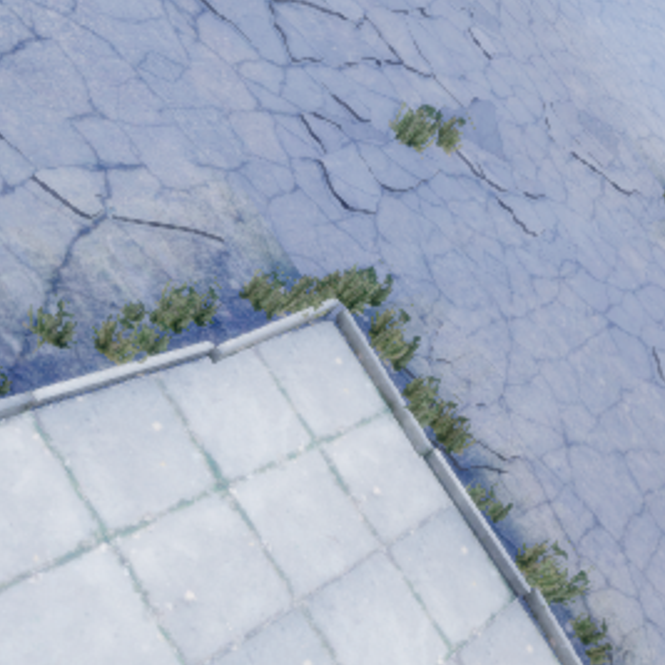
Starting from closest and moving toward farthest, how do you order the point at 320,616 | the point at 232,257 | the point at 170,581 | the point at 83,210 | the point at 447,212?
1. the point at 170,581
2. the point at 320,616
3. the point at 83,210
4. the point at 232,257
5. the point at 447,212

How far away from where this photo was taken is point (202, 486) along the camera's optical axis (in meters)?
5.61

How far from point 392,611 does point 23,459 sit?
2.87m

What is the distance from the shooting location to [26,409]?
17.1 ft

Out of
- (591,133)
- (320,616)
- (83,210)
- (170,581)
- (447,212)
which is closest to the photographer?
(170,581)

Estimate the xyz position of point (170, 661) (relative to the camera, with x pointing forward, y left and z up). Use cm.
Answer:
(471, 102, -207)

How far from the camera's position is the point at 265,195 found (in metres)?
7.97

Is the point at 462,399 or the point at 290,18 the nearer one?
the point at 462,399

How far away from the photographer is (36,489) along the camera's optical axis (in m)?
4.95

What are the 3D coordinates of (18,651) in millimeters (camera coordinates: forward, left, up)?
(4289, 1782, -1818)

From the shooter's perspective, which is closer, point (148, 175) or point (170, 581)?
point (170, 581)

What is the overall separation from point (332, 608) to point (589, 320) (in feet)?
19.6

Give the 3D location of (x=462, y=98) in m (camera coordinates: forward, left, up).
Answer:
(11.49, -1.76, 3.00)

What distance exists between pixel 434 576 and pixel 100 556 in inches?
108

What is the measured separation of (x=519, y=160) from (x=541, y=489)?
5430 mm

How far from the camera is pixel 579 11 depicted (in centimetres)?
1666

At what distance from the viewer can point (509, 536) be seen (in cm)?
704

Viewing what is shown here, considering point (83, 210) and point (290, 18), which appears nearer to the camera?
point (83, 210)

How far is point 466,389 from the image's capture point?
26.0 ft

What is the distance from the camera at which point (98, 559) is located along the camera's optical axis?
16.0 feet

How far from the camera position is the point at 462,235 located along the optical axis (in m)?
9.57

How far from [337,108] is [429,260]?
2092 mm

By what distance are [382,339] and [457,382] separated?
1.01 metres
